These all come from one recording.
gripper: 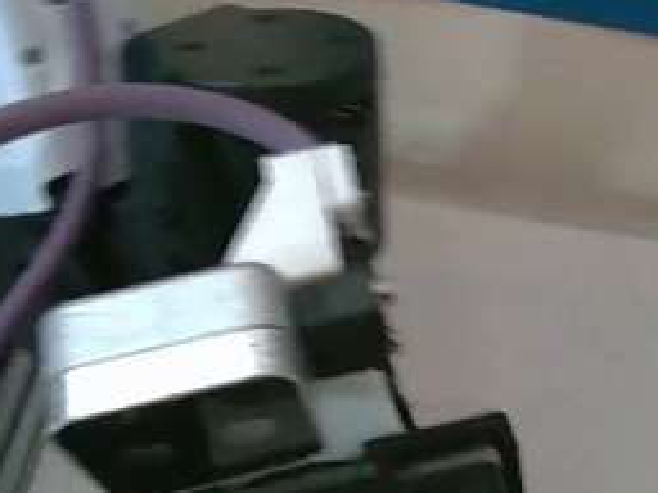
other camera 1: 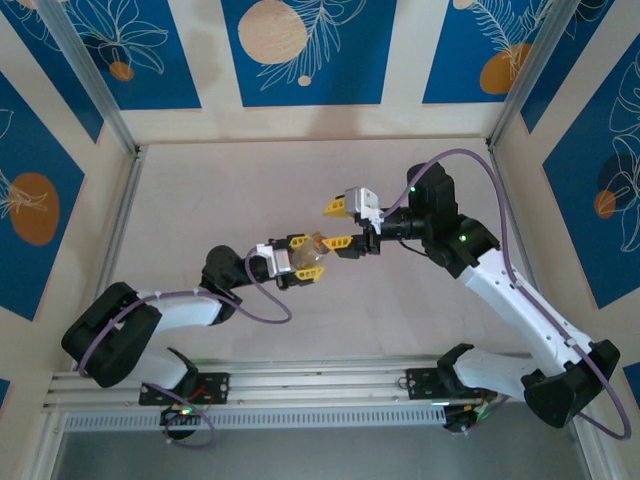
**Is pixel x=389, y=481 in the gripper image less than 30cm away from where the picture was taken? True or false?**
true

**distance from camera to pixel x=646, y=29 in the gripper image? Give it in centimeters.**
72.7cm

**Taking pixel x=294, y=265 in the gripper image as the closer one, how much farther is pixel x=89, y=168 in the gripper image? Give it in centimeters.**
12.4cm

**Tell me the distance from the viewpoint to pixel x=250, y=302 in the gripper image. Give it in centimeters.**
17.2cm

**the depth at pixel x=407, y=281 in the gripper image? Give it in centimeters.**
67.7cm

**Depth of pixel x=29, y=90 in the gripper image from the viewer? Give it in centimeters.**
30.3cm

